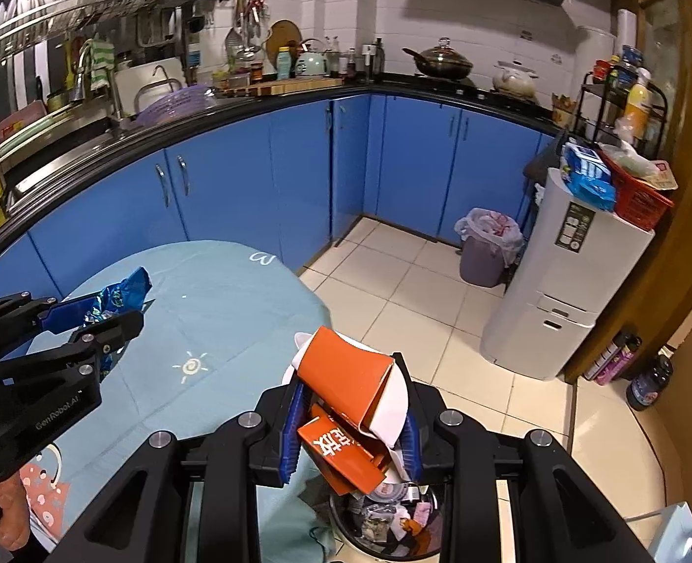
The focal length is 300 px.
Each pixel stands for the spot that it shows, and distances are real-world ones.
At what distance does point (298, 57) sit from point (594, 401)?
84.61 inches

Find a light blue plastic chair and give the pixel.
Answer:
[689, 537]

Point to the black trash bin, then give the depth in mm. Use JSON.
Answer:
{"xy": [389, 527], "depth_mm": 456}

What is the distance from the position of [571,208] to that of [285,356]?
2.404 feet

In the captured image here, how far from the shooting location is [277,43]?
1221 millimetres

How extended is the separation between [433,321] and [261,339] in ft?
3.12

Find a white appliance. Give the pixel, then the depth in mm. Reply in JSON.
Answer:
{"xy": [566, 291], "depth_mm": 726}

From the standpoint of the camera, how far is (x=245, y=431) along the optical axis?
6.9 cm

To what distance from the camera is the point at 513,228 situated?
1.24 meters

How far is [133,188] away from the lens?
1.752ft

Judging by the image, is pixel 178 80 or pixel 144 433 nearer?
pixel 144 433

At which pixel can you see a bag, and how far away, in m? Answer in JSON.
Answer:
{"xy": [488, 236], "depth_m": 1.180}

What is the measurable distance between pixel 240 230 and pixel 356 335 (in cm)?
56.8

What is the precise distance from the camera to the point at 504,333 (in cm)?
95.3

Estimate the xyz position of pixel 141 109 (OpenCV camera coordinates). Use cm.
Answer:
(-73.6, -61.7, 76.8)

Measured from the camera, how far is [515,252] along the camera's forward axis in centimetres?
118.9

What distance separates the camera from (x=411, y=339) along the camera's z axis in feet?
3.66

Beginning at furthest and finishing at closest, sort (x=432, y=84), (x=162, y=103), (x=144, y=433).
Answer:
1. (x=432, y=84)
2. (x=162, y=103)
3. (x=144, y=433)

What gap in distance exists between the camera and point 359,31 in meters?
1.32

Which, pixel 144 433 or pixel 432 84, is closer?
pixel 144 433

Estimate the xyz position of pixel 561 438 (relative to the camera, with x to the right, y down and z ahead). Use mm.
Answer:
(762, 555, 760)
